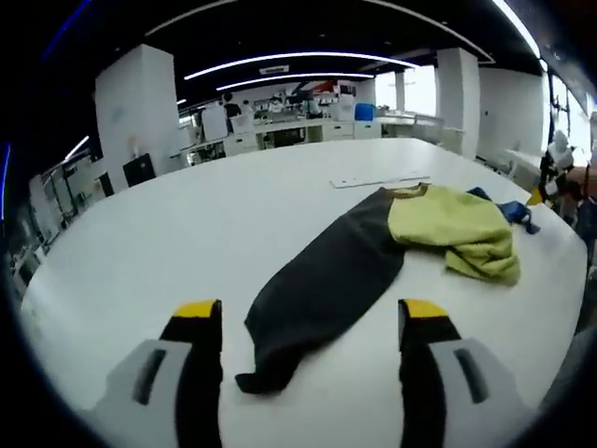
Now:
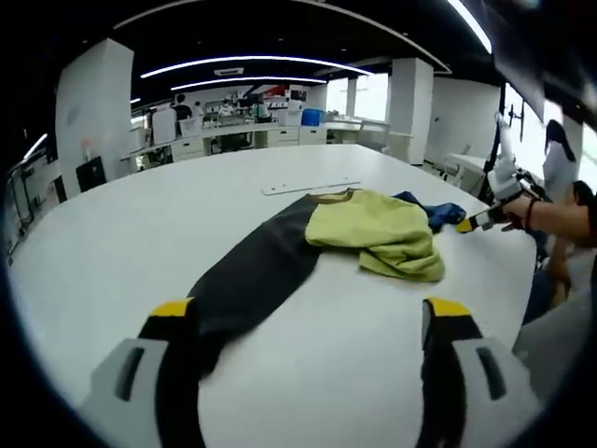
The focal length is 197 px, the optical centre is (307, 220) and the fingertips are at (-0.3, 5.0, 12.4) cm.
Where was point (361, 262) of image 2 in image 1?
[448, 262]
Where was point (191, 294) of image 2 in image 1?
[261, 295]
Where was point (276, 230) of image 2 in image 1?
[356, 225]
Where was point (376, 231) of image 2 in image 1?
[460, 229]
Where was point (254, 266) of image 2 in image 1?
[337, 264]
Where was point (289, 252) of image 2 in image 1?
[374, 250]
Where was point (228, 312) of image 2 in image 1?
[310, 315]
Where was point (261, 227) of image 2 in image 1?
[339, 221]
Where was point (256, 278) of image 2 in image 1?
[342, 278]
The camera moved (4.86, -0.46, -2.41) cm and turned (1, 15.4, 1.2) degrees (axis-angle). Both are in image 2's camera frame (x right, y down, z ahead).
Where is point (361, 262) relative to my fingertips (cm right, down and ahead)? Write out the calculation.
Same point in image 1: (448, 262)
Lens distortion: too large to triangulate
Depth: about 28.0 cm
Right of the camera: about 8.1 cm
Down from the camera: about 6.3 cm
Offset = (right, down, depth) - fingertips = (8.1, 6.3, 28.0) - (-0.3, 5.0, 12.4) = (8.4, 1.3, 15.6) cm
If I closed now, would that point be between the fingertips? no
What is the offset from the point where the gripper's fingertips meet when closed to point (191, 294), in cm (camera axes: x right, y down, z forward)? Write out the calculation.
Same point in image 1: (261, 295)
Lens distortion: too large to triangulate
Depth: about 21.3 cm
Right of the camera: about -15.2 cm
Down from the camera: about 9.8 cm
Offset = (right, down, depth) - fingertips = (-15.2, 9.8, 21.3) - (-0.3, 5.0, 12.4) = (-14.9, 4.8, 8.9) cm
If I closed now, would that point be between the fingertips? no
